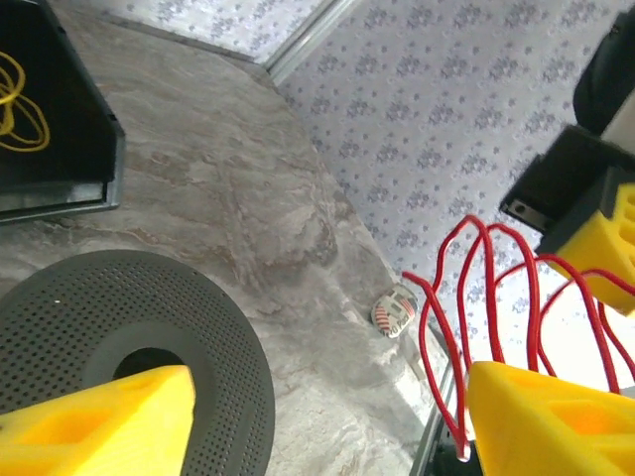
- Hand placement for shoving the grey perforated spool toward the gripper: right or left side of it, from the camera's view?
- left
- Moving sideways, through which edge could the grey perforated spool leave the frame after the shorter trip: right or left?
- left
